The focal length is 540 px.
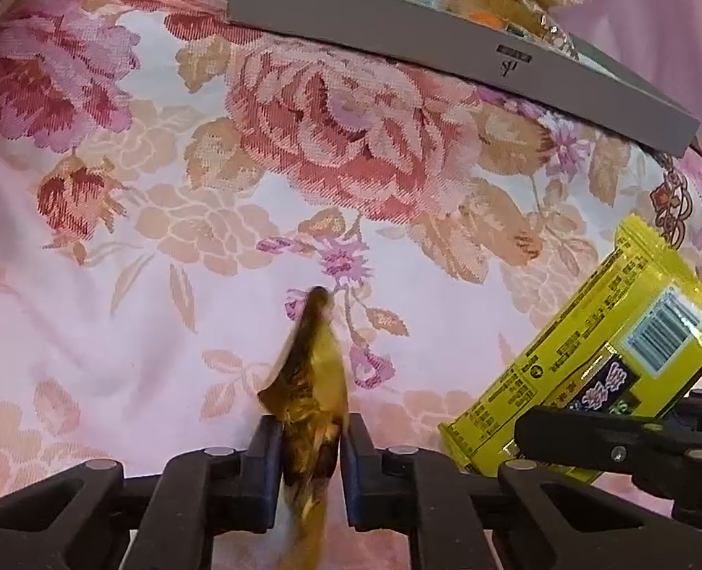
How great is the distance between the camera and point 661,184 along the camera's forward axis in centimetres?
35.0

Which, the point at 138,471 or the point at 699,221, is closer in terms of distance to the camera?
the point at 138,471

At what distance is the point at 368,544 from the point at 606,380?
0.310 feet

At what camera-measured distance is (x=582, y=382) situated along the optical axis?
0.551ft

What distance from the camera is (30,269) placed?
7.63 inches

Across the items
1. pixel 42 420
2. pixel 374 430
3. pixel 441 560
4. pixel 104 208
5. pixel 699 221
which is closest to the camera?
pixel 441 560

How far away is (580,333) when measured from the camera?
17.0cm

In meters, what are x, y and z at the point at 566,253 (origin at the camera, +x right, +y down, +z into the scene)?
(0.135, -0.020, 0.320)

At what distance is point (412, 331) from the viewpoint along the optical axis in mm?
241

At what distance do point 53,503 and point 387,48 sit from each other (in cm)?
27.6

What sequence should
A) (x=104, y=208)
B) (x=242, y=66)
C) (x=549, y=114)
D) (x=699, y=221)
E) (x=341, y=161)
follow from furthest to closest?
(x=699, y=221)
(x=549, y=114)
(x=341, y=161)
(x=242, y=66)
(x=104, y=208)

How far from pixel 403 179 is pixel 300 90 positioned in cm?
7.5

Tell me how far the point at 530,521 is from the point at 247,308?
157mm

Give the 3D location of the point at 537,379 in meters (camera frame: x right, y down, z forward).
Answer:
(0.065, 0.032, 0.179)

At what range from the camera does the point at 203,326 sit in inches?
7.96

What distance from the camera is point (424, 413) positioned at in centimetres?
21.2

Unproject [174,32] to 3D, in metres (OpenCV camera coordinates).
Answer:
(-0.090, -0.132, 0.249)

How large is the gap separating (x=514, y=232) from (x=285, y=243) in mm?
145

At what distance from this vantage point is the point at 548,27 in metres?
0.315

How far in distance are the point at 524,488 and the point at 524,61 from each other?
10.87 inches

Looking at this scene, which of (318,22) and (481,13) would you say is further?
(481,13)

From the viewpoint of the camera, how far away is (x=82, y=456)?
14.3cm
